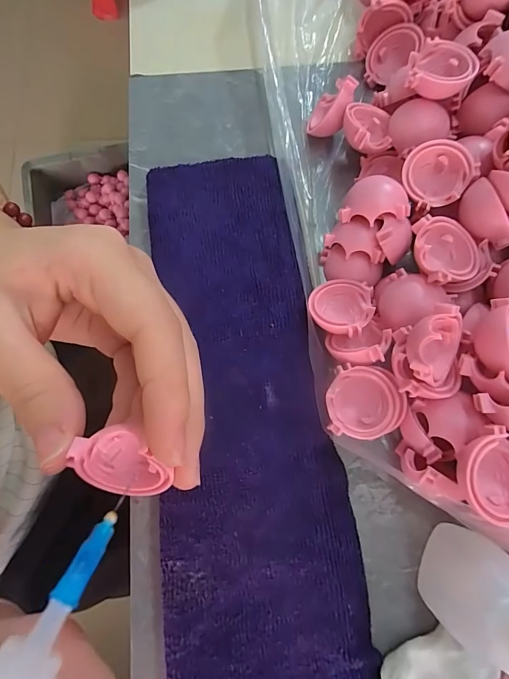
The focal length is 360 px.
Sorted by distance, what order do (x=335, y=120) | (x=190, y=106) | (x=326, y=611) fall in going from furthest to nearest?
(x=190, y=106)
(x=335, y=120)
(x=326, y=611)

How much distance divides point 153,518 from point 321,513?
0.251 feet

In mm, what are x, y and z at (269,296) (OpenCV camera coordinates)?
(8, -21, 178)

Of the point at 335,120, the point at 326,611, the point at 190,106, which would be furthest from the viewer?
the point at 190,106

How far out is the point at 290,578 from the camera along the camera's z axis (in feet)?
0.523

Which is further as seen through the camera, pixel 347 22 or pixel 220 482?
pixel 347 22

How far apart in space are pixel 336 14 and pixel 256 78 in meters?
0.066

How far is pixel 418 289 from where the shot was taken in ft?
0.513

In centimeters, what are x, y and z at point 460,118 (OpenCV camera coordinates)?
(10.3, -11.0, 17.5)

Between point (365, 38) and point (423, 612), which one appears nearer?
point (423, 612)

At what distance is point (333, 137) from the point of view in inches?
7.75

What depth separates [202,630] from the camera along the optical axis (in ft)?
0.515

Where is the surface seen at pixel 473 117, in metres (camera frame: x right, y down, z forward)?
(0.106, -0.108, 0.170)

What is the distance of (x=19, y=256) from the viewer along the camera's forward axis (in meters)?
0.119

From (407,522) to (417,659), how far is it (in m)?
0.048

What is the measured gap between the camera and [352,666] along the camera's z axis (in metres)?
0.153

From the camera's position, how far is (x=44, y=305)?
5.05 inches

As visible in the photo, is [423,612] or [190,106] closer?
[423,612]

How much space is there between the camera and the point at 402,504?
17.0 centimetres

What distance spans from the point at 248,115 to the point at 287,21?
67 mm

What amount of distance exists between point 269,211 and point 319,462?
124 mm

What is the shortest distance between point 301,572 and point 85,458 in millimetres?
104

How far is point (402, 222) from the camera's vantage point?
0.163 metres
